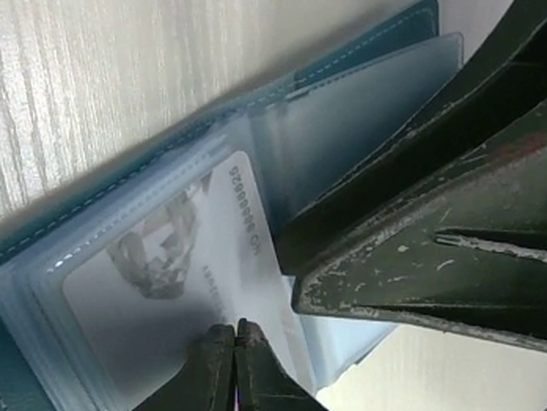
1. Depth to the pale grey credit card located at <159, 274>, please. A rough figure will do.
5 inches
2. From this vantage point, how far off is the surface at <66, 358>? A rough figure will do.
5 inches
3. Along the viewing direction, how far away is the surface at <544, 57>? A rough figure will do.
6 inches
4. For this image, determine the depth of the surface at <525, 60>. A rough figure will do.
6 inches
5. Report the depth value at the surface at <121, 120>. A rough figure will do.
5 inches
